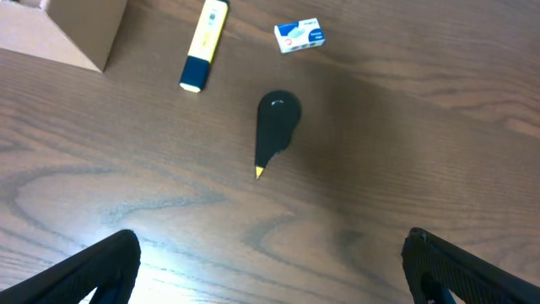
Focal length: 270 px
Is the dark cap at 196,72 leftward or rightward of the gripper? Hmm, left.
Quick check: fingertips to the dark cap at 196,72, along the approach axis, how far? Roughly 8.8 inches.
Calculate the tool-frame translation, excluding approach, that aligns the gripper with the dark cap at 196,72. Move the gripper 3.0 inches to the left and 1.1 inches up.
